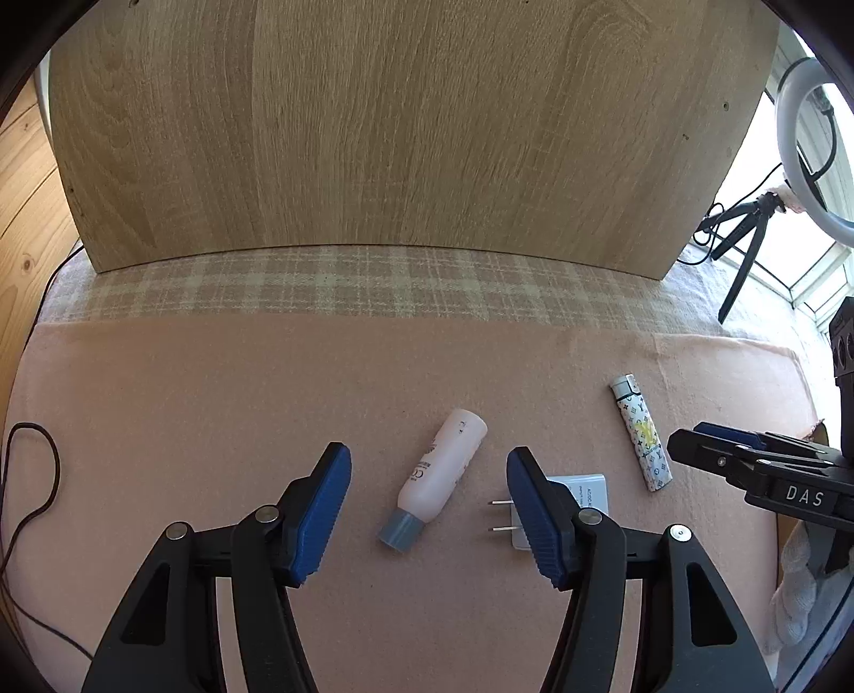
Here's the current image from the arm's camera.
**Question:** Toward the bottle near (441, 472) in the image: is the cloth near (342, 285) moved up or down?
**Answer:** Down.

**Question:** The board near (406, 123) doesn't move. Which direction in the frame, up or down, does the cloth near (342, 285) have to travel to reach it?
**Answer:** Up.

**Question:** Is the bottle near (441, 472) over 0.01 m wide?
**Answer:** Yes.

